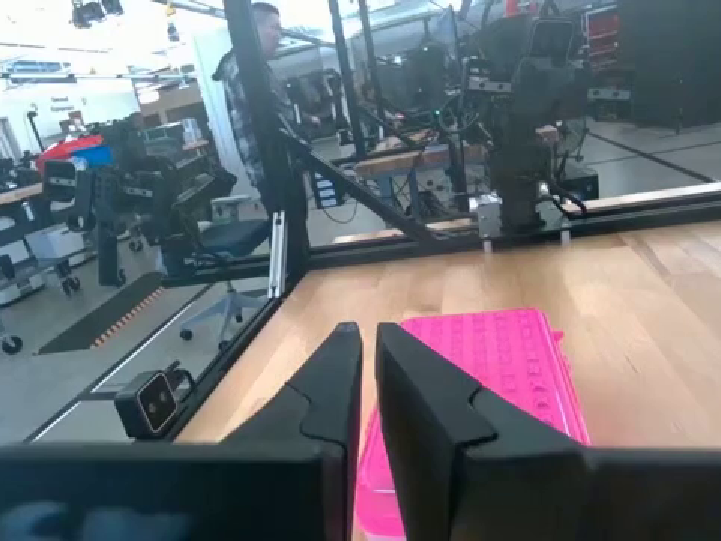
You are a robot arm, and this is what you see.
straight-line distance the spot at pixel (184, 278) to the spot at pixel (99, 102) (m)	4.9
d_depth(the spot at pixel (99, 102), the spot at pixel (184, 278)) (m)	3.9
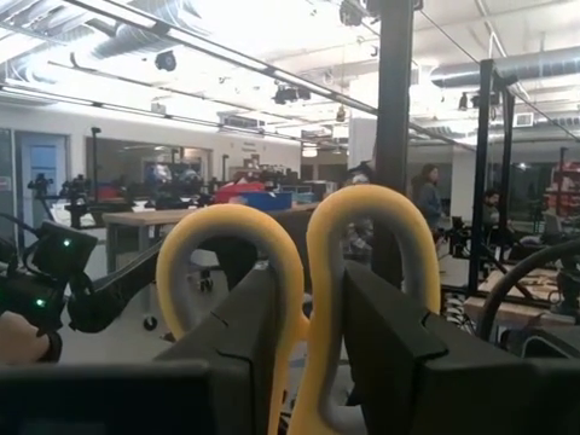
straight-line distance the spot at pixel (557, 164) to the spot at pixel (294, 70) (m)	3.2
d_depth(the spot at pixel (30, 209), the spot at pixel (380, 280)) (m)	4.1
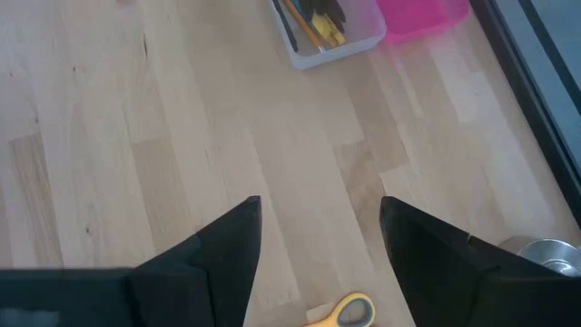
straight-line distance the spot at pixel (118, 24) to the spot at pixel (354, 207) (m)	0.4
